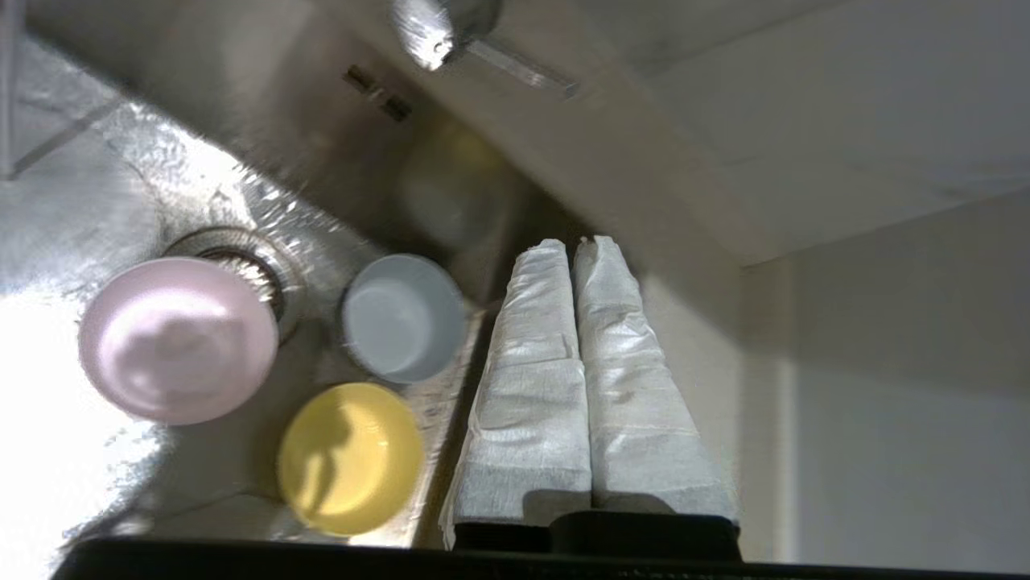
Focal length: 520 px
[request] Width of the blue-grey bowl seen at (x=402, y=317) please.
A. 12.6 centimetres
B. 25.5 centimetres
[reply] A.
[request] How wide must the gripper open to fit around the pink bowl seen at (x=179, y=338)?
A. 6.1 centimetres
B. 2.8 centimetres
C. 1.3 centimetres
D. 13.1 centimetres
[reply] D.
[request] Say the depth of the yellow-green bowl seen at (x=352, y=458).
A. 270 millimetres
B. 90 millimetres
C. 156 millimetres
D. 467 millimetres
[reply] D.
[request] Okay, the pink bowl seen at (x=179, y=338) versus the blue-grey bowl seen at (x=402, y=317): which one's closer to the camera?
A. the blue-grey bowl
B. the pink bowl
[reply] B.
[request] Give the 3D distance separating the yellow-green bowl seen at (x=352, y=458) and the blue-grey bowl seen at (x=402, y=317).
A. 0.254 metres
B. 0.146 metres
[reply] B.
